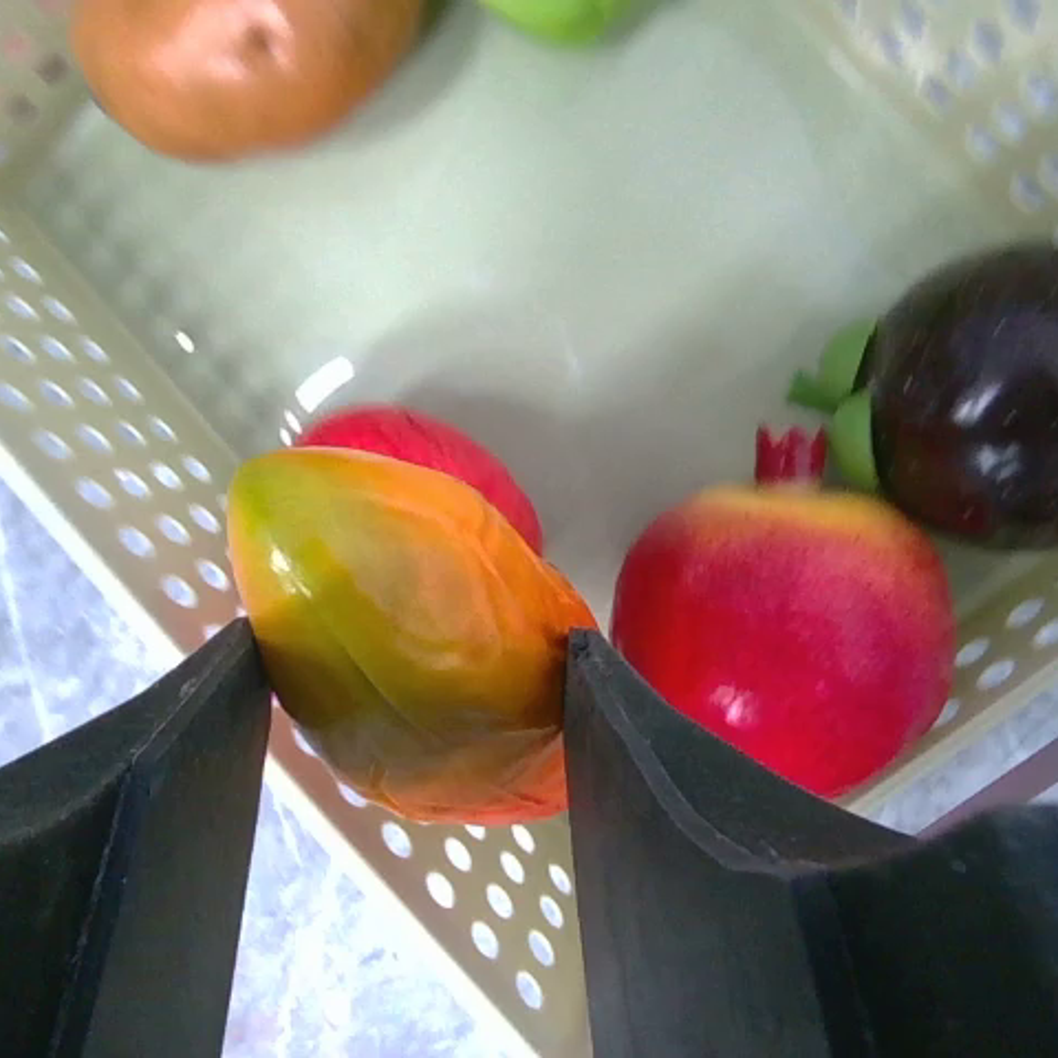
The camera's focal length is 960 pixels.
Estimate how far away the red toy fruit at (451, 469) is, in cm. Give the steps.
Physical size ≈ 5.4 cm
Endpoints: (331, 416), (533, 505)
Size in pixels = √((533 - 331)² + (505 - 416)²) = 221 px
Distance from the camera = focal length · physical size / size in pixels = 960 · 5.4 / 221 = 23.5 cm
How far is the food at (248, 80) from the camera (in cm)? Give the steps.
Physical size ≈ 6.9 cm
Endpoints: (89, 80), (382, 80)
Size in pixels = 382 - 89 = 293 px
Distance from the camera = focal length · physical size / size in pixels = 960 · 6.9 / 293 = 22.6 cm
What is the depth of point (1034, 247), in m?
0.191
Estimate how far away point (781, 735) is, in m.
0.193
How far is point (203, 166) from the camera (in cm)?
27.0
